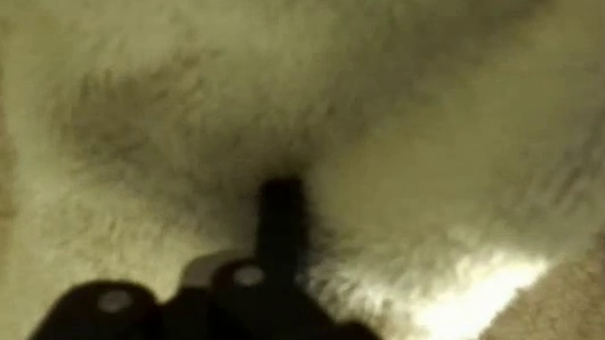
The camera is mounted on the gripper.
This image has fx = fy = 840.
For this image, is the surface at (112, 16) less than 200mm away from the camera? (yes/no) Yes
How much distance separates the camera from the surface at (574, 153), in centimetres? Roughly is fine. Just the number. 11
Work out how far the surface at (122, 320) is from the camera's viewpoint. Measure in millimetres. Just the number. 111
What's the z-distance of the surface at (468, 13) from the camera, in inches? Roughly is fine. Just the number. 4
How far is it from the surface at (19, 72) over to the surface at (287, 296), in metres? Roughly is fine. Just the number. 0.06
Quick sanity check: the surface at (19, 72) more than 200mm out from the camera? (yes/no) No
